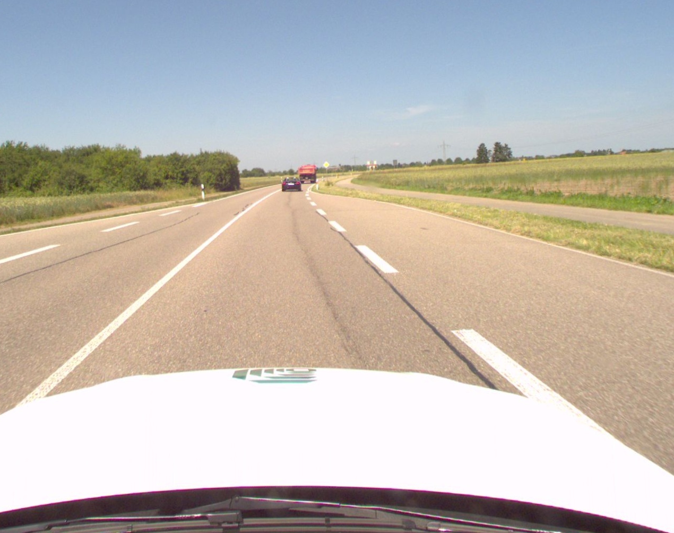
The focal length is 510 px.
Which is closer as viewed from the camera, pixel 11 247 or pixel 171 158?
pixel 11 247

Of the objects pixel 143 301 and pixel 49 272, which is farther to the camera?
pixel 49 272

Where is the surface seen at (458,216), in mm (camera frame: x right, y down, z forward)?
(3921, -1708, 17755)

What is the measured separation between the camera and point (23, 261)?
9.10 m

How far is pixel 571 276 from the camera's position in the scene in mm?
7976

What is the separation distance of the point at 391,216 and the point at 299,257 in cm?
953

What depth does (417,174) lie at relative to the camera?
55.8m

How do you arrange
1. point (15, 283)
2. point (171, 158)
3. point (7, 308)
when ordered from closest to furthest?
point (7, 308)
point (15, 283)
point (171, 158)

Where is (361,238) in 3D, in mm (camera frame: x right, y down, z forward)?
(513, -699, 12553)

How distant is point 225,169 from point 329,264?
63.6 metres

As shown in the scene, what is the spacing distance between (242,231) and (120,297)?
7.70 meters

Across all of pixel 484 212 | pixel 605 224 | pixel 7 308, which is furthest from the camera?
pixel 484 212

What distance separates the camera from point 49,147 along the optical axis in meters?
69.0

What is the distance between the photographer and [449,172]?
57.0 metres

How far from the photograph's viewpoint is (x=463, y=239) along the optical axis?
12.1 m

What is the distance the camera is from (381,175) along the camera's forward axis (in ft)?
212

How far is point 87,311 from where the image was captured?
5.75 meters

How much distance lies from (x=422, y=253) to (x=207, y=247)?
4439 millimetres

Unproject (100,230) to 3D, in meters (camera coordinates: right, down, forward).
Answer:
(-7.05, -1.00, 14.49)

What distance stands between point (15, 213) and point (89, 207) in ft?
22.9

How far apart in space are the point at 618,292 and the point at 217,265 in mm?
5727

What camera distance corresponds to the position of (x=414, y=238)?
12338mm

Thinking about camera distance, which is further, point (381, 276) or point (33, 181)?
point (33, 181)
